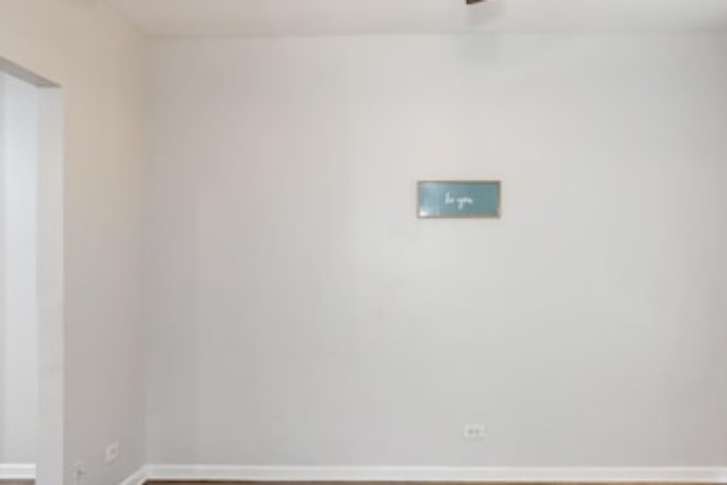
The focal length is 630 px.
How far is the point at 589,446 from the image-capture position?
390 cm

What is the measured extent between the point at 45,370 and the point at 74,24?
1.77m

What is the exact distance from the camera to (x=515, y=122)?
4.03m

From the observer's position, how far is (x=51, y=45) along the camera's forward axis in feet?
10.3

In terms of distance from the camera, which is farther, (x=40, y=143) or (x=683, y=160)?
(x=683, y=160)

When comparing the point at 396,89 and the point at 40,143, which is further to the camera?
the point at 396,89

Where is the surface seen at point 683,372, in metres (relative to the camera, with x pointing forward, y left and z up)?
(3.87, -2.04, -0.83)

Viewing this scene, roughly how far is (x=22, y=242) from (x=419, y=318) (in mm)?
2667

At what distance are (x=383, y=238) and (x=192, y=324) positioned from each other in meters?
1.36

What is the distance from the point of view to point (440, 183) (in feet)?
13.2

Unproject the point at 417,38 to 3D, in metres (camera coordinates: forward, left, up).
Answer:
(4.08, -0.35, 1.31)

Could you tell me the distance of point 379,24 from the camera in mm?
3899

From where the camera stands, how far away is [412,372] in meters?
4.01

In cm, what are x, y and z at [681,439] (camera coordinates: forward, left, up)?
(386, -203, -126)

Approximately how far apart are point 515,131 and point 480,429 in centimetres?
193

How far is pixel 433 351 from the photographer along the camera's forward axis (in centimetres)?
401

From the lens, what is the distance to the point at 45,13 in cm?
308

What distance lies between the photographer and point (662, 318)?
3900 mm

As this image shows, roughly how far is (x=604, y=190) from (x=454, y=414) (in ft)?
5.69

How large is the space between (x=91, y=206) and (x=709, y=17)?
12.3 ft
